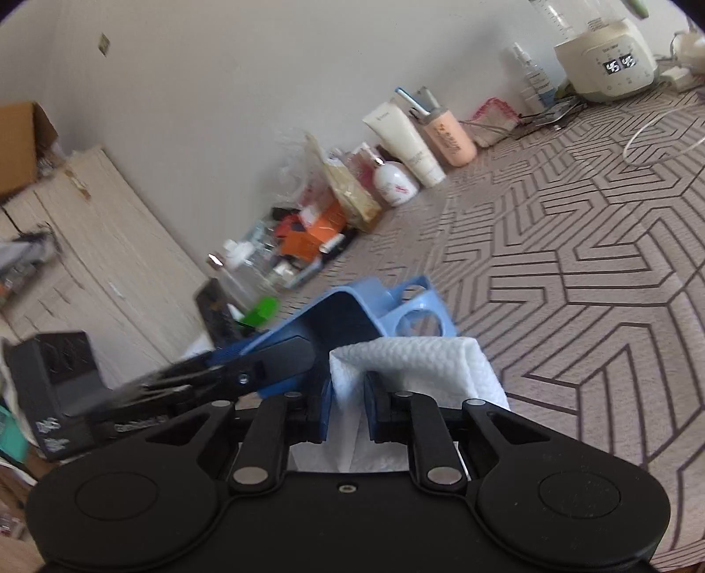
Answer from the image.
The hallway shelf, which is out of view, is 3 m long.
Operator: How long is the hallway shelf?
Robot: 3 m
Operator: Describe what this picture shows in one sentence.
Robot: A black gripper is at a folded white cloth or paper towel beside a blue plastic container, on a surface with a geometric line pattern and bottles, tubes and other clutter along the wall.
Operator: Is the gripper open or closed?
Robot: Slightly open, with white material between the fingers.
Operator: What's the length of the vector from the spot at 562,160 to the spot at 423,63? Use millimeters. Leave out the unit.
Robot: 407
